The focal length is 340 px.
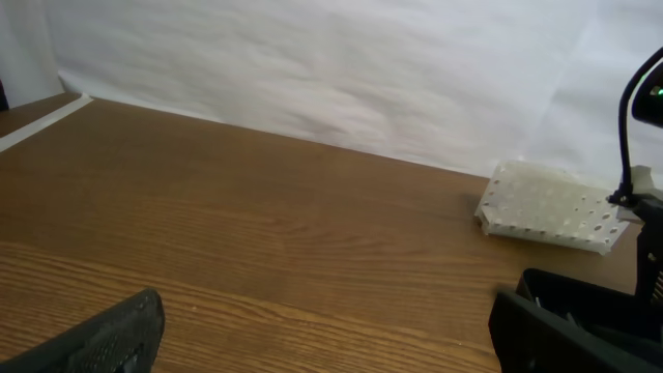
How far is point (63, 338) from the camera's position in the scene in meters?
0.068

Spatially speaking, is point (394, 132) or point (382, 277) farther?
point (394, 132)

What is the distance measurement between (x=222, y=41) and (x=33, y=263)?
0.429 m

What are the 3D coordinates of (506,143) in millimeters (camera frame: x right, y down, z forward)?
(324, -78, 595)

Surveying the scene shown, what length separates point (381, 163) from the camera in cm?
60.8

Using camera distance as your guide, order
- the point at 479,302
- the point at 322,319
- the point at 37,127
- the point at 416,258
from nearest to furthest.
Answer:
the point at 322,319 → the point at 479,302 → the point at 416,258 → the point at 37,127

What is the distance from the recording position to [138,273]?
0.312 meters

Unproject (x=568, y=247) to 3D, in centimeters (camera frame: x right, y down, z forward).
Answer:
(34.3, 8.4, 46.8)

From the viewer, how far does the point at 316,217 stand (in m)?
0.434

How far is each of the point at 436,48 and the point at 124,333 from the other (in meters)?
0.572

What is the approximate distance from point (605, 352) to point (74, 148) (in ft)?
1.960

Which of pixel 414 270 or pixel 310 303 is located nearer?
pixel 310 303

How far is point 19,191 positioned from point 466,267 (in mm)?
528

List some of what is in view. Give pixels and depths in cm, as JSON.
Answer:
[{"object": "rack", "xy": [548, 203], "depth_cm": 43.8}]

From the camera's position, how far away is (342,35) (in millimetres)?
545

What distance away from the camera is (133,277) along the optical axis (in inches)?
12.06

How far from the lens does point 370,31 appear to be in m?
0.536

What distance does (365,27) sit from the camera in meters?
0.535
